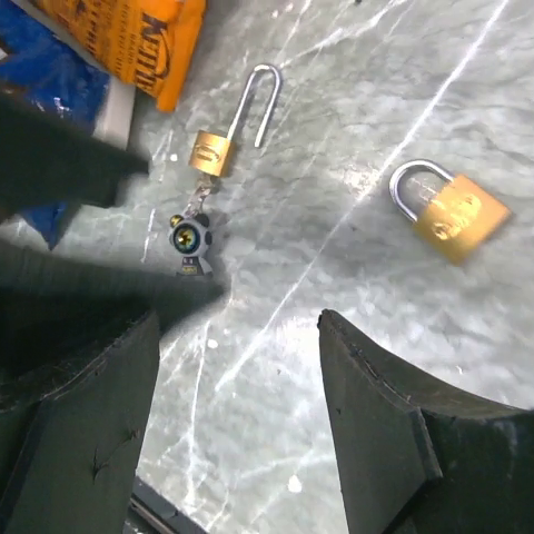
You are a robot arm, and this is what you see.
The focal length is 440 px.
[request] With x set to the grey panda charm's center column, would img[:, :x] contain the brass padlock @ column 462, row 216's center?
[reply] No.
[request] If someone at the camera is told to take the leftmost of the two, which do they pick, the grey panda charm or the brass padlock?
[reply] The grey panda charm.
